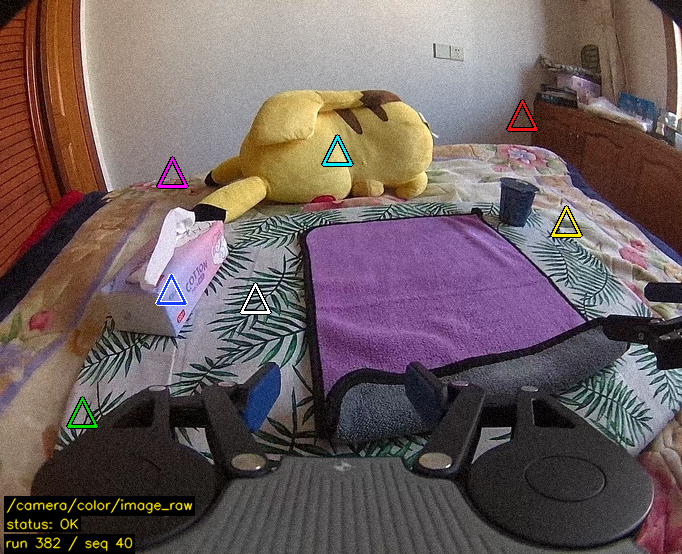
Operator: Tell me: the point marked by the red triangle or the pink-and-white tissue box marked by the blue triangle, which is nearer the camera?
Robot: The pink-and-white tissue box marked by the blue triangle
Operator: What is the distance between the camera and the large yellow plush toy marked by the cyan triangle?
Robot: About 0.546 meters
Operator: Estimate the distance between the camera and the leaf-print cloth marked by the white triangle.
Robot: About 0.326 meters
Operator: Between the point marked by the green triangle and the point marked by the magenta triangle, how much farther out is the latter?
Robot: About 1.235 meters
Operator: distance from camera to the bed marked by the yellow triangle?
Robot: About 0.525 meters
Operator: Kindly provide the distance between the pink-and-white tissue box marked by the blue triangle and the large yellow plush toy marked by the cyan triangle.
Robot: About 0.413 meters
